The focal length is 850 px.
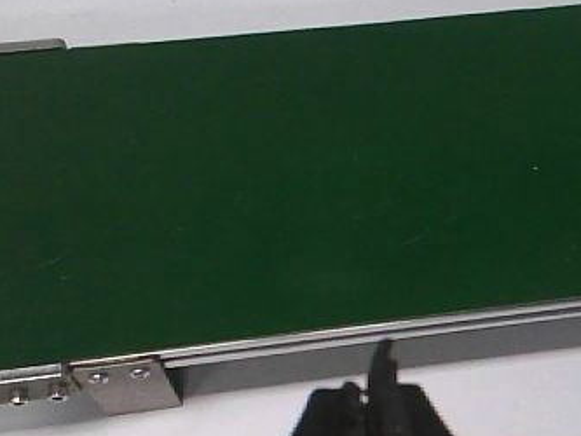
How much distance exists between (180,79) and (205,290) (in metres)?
0.104

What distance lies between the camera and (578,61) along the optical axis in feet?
1.294

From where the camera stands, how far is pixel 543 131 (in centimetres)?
37.8

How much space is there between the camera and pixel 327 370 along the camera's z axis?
405 millimetres

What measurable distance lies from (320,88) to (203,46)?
58 mm

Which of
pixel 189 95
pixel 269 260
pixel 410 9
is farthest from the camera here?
pixel 410 9

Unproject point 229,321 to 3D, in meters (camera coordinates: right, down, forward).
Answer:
(-0.024, 0.041, 0.342)

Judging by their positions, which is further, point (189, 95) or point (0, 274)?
point (189, 95)

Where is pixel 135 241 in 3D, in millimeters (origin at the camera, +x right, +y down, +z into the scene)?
(-64, 10, 360)

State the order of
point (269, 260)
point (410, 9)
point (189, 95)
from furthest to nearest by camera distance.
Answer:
point (410, 9) > point (189, 95) > point (269, 260)

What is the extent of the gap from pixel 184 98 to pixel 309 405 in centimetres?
29.4

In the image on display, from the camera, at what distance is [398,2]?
19.78 inches

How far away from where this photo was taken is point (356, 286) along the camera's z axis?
34.7 cm

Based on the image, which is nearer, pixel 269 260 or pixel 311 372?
pixel 269 260

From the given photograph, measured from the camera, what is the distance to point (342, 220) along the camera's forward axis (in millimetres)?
361

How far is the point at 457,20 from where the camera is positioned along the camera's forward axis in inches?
15.98

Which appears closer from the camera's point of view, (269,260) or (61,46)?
(269,260)

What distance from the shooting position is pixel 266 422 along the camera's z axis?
395mm

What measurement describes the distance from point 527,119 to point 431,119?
0.044 metres

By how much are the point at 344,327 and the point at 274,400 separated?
0.256ft

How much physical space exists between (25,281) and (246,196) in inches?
3.74

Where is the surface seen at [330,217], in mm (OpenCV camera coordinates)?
(17, 0, 362)

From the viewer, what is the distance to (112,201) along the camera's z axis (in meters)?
0.369
